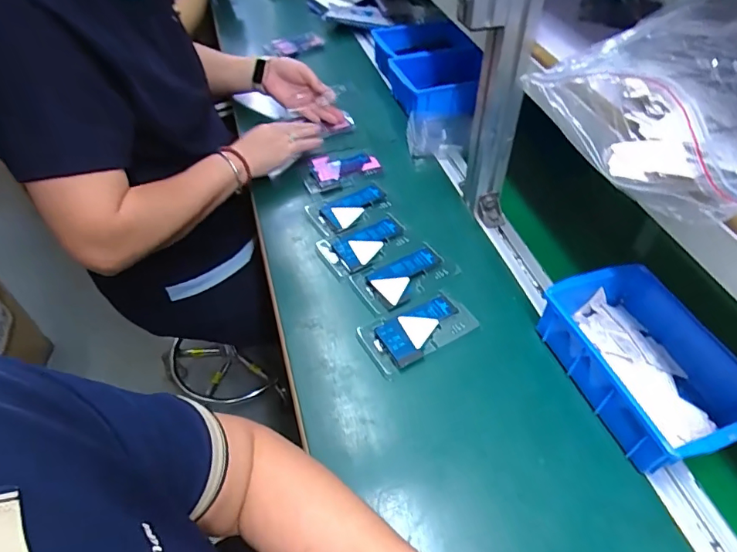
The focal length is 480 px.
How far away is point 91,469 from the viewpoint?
0.24 metres

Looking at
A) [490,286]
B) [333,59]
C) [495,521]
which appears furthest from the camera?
[333,59]

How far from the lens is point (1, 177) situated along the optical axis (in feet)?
5.14

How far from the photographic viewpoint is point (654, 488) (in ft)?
1.42

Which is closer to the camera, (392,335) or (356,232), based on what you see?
(392,335)

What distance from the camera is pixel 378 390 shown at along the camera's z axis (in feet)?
1.67

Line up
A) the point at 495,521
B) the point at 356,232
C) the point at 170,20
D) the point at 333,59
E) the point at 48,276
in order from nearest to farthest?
the point at 495,521 < the point at 356,232 < the point at 170,20 < the point at 333,59 < the point at 48,276

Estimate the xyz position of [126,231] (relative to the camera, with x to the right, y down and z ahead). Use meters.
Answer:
(-0.280, -0.051, 0.570)

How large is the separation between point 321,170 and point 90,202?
13.07 inches

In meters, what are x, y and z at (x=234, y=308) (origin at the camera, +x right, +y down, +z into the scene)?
(-0.221, 0.054, 0.807)

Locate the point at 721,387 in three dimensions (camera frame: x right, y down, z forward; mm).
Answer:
(354, 112, 470)

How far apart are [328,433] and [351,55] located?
0.88 metres

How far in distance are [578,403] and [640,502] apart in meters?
0.10

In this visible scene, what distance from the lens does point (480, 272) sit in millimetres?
611

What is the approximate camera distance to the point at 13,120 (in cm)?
63.4

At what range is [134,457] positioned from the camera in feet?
0.91

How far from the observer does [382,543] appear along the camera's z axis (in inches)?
14.15

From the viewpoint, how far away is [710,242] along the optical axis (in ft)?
1.10

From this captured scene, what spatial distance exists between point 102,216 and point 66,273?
136.7 centimetres

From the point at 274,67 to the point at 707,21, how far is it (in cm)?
62.3

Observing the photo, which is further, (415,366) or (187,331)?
(187,331)

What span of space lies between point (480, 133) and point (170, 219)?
1.290ft
